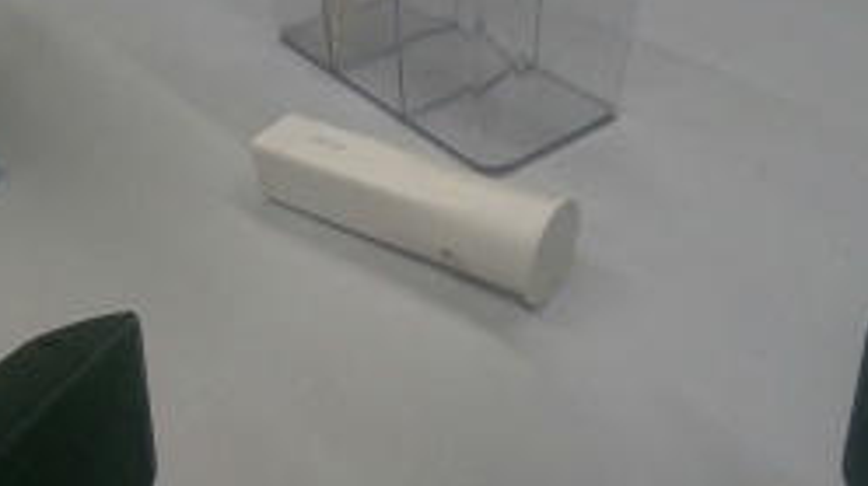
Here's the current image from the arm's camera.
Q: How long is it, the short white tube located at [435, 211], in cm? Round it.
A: about 9 centimetres
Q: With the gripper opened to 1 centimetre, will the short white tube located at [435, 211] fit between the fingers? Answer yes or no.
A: no
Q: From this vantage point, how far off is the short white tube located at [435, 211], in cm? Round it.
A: about 18 centimetres
